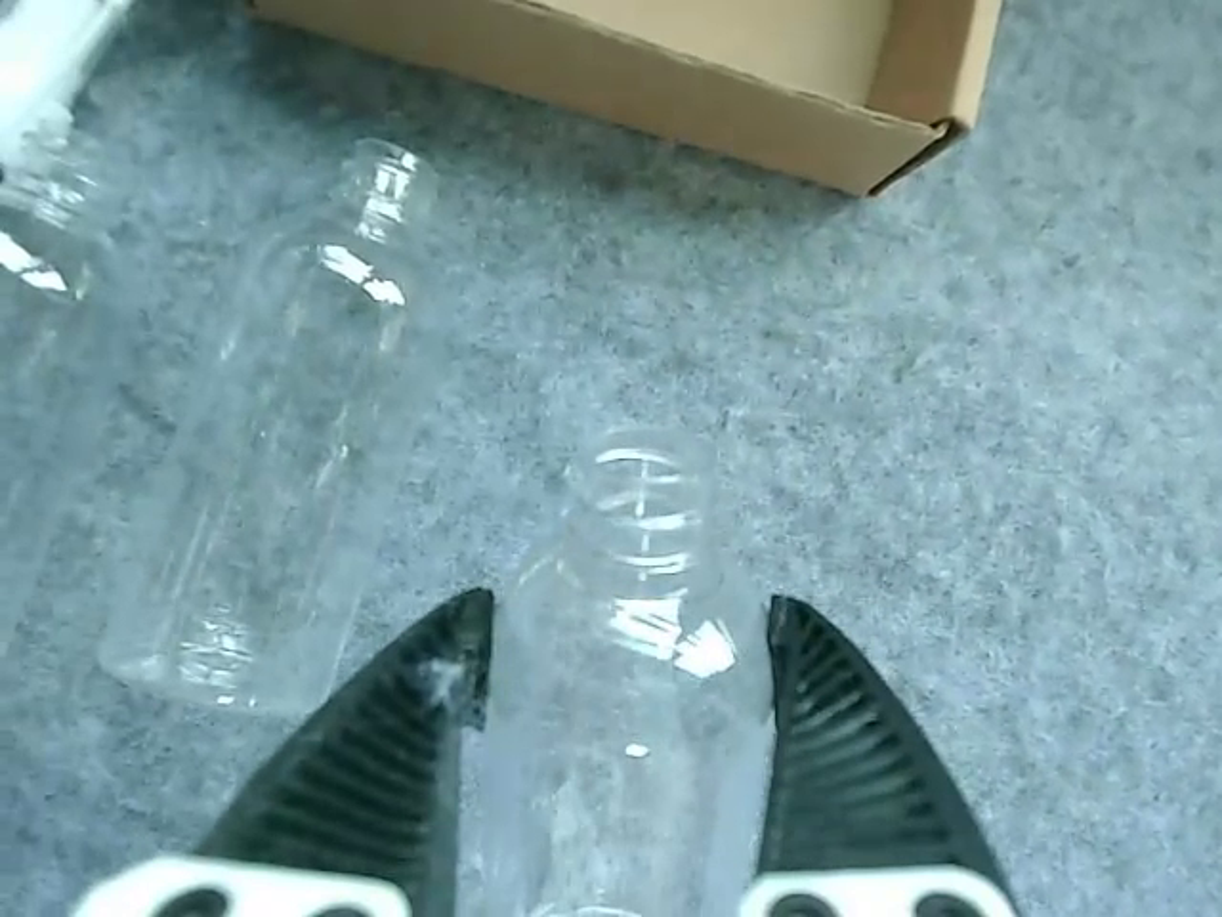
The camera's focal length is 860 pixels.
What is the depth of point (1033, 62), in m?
0.226
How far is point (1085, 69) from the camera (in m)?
0.228
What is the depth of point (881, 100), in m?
0.206
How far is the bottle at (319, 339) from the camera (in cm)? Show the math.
Real size ~ 12.9 cm
Edge pixels: (199, 702), (385, 144)
Apparent size = sqrt((385 - 199)**2 + (702 - 144)**2) = 588 px
Distance = focal length * real size / apparent size = 860 * 12.9 / 588 = 18.9 cm
